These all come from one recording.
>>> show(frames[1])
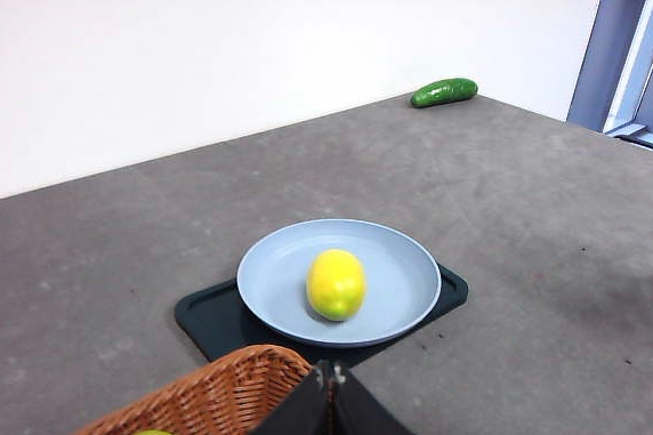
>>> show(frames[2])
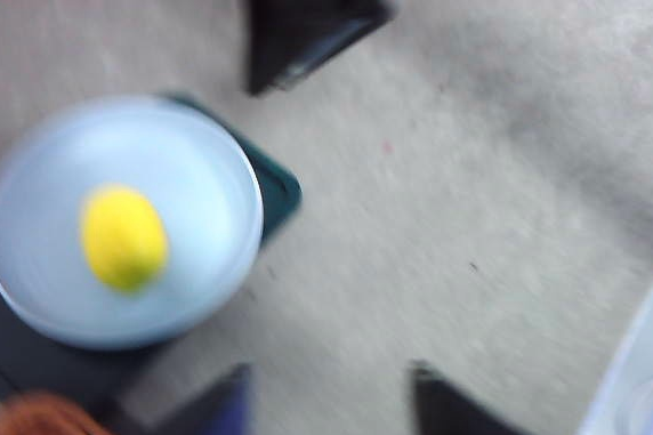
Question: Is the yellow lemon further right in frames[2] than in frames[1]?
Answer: no

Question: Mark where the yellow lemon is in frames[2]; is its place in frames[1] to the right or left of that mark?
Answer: right

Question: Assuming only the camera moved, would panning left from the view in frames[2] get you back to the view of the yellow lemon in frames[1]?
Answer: yes

